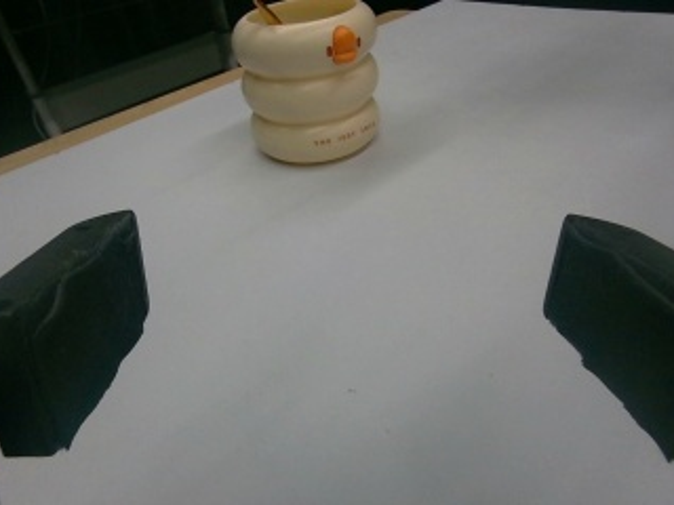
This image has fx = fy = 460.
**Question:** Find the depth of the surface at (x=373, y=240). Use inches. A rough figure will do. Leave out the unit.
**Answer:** 11

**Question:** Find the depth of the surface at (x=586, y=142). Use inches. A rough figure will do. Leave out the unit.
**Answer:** 13

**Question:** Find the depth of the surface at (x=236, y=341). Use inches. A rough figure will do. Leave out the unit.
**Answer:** 9

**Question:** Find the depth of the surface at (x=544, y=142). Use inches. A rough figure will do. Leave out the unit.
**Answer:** 14

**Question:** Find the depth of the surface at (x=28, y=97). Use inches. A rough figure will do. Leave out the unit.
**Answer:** 58

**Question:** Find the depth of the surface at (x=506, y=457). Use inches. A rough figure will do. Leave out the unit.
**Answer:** 7

